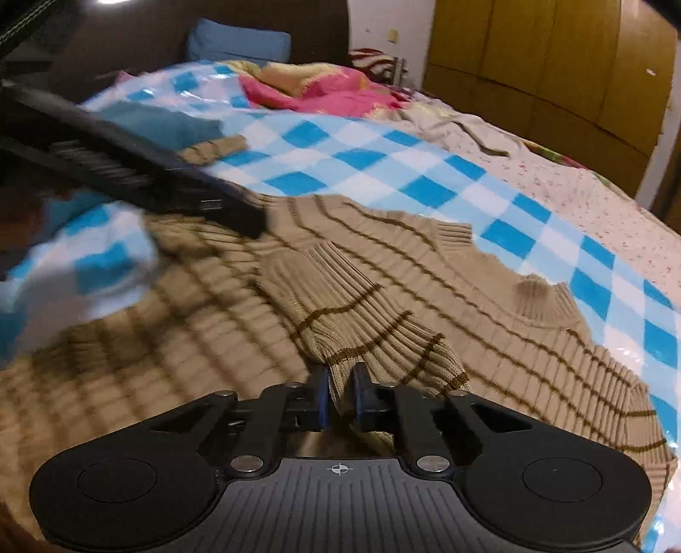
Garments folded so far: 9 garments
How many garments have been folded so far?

So far, 9 garments have been folded.

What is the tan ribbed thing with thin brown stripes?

A knit sweater

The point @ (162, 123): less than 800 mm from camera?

yes

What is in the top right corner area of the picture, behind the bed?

It is a brown wooden cupboard or panelled door.

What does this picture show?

A black gripper is in front of a striped tan knit sweater spread out on a bed, with other cloths and a wooden cupboard behind it.

